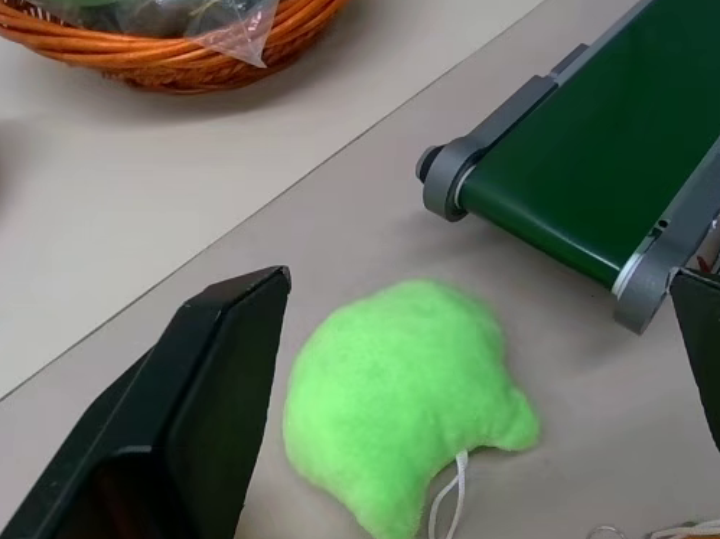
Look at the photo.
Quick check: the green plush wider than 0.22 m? Nope
